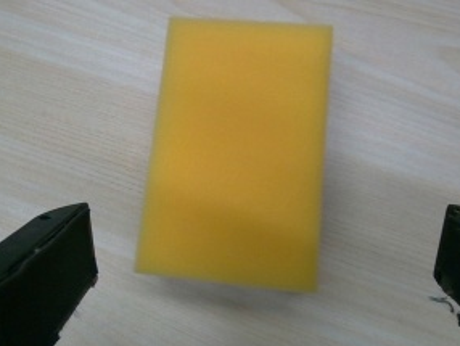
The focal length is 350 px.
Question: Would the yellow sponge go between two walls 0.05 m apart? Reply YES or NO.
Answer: NO.

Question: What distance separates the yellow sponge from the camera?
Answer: 0.132 m.

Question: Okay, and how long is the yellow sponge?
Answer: 0.104 m.

